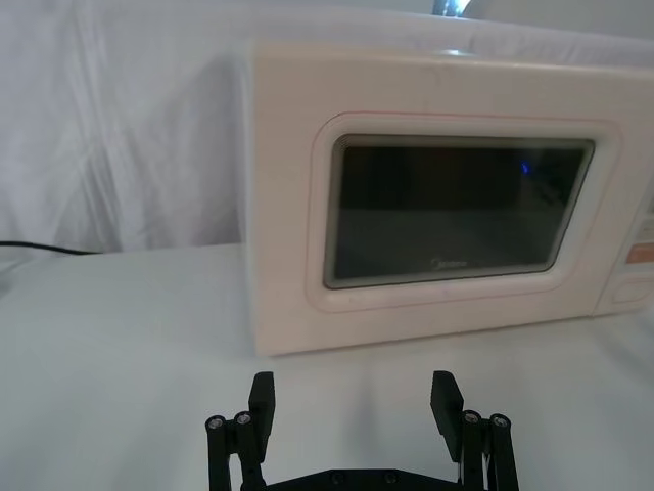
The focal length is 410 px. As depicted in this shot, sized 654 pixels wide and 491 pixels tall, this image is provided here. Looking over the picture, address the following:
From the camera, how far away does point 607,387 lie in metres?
0.352

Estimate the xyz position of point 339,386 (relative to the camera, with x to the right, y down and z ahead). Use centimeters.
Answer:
(0.7, 11.5, 33.3)

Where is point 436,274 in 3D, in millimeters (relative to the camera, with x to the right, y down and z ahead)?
(93, 25, 357)

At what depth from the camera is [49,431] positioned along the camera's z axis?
0.280m

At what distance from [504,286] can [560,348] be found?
0.291ft

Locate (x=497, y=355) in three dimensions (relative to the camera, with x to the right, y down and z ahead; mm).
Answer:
(156, 103, 378)

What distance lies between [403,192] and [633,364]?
0.287 meters

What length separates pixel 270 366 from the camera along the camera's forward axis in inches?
13.72

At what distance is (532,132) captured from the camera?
1.015 ft

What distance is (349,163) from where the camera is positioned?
0.284m

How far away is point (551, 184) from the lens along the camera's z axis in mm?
346

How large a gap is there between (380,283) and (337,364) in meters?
0.081

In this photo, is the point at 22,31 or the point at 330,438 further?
the point at 22,31

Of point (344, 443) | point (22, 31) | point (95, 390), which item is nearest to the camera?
point (344, 443)

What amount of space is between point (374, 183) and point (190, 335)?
224 millimetres

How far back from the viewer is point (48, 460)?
26.1 cm

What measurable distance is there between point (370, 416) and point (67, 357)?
26.1 cm

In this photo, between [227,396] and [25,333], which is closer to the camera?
[227,396]

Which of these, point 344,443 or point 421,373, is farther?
point 421,373

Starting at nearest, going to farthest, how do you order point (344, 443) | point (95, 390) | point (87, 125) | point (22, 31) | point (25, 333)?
1. point (344, 443)
2. point (95, 390)
3. point (25, 333)
4. point (22, 31)
5. point (87, 125)

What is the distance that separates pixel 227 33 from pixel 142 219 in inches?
10.93

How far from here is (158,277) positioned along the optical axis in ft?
1.533

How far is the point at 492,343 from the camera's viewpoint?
392mm
